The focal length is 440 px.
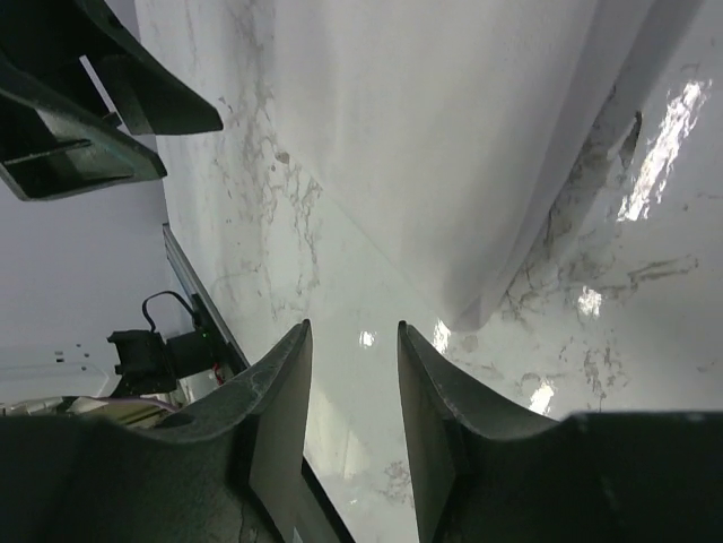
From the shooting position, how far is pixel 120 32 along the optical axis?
0.251m

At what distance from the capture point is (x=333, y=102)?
0.245 meters

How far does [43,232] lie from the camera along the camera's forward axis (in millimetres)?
751

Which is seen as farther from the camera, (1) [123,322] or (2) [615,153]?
(1) [123,322]

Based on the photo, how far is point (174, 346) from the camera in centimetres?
62.5

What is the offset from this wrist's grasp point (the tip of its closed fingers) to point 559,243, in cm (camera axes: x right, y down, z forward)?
(7.0, -3.0, 0.1)

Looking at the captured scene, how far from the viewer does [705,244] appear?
0.374ft

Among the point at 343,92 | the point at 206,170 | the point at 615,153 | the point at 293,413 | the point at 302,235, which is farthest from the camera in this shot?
the point at 206,170

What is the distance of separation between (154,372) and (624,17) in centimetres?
61.8

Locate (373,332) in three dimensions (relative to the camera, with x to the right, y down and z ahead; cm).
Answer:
(0.9, 3.6, 27.1)

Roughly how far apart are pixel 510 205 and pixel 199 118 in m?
0.195

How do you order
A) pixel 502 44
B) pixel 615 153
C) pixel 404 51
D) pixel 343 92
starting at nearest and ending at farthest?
pixel 615 153, pixel 502 44, pixel 404 51, pixel 343 92

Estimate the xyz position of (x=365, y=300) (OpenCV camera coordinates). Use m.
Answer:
(0.004, 0.017, 0.269)

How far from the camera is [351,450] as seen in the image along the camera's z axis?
34.3 centimetres

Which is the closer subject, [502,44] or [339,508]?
[502,44]

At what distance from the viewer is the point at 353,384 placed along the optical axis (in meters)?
0.312

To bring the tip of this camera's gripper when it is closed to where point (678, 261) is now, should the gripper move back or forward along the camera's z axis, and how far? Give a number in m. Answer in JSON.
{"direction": "back", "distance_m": 0.029}

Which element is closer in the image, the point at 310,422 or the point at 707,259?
the point at 707,259

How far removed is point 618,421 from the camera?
0.110ft

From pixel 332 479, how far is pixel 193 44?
17.03 inches

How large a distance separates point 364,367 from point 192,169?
384mm

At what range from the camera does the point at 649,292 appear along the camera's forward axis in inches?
5.08

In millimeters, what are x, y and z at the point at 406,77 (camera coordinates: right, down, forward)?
(20, -85, 192)

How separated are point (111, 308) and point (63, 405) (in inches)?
15.61

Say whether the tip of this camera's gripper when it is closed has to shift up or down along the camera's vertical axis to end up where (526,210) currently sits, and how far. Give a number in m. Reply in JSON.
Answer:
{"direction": "up", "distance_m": 0.042}

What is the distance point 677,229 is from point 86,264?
3.023 feet

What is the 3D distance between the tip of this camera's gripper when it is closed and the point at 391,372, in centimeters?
12.3
